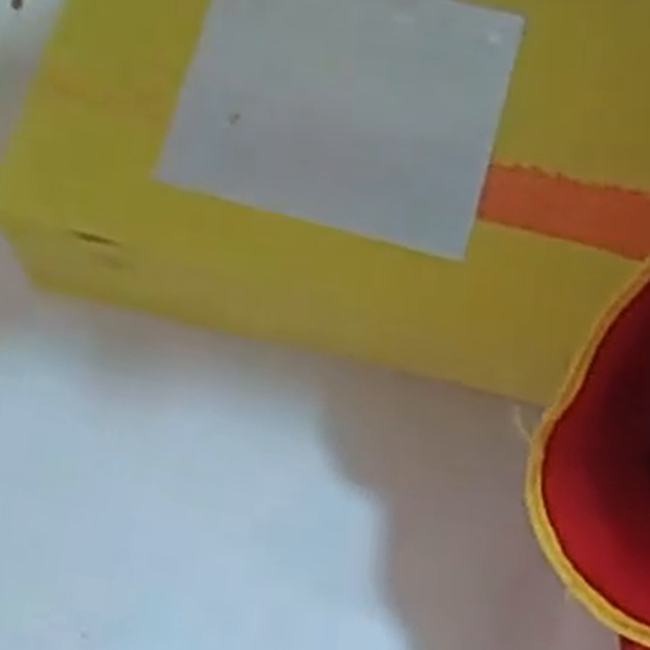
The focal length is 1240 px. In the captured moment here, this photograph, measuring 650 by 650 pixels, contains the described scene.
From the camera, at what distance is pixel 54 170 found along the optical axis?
1.313 feet

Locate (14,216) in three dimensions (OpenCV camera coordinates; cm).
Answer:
(-10.3, -3.6, 40.7)

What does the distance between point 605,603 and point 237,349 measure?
244 mm

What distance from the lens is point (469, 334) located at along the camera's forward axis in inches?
16.28

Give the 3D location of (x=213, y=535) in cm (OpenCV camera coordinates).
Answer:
(-4.1, 7.7, 45.8)

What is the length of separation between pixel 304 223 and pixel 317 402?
0.285ft

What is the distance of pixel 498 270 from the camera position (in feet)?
1.32

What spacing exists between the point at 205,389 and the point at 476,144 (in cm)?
13.7

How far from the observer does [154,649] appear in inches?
17.59

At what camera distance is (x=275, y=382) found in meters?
0.47

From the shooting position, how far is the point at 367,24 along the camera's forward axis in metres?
0.42

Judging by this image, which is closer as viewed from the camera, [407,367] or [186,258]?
[186,258]

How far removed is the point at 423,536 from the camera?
1.503 feet

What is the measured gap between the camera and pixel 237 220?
40.6cm

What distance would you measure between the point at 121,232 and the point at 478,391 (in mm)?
146

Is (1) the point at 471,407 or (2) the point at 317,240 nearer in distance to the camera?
(2) the point at 317,240

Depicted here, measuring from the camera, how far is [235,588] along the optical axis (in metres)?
0.46

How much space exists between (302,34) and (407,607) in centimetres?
20.7

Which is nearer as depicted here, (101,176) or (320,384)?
(101,176)

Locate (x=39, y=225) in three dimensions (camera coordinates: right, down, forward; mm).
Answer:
(-95, -33, 407)

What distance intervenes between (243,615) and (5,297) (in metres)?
0.15
